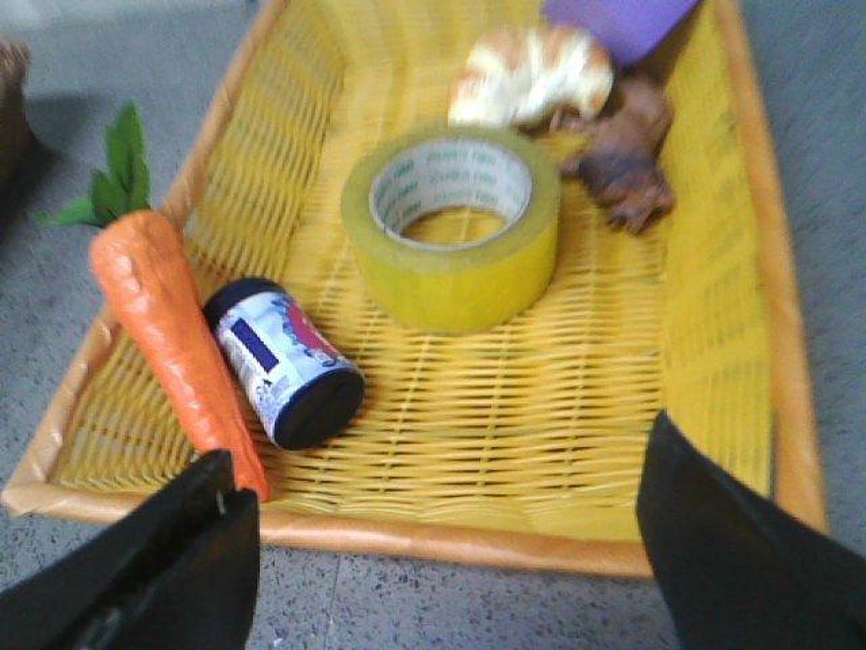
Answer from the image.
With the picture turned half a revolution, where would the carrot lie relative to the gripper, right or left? Right
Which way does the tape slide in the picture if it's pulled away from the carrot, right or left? Right
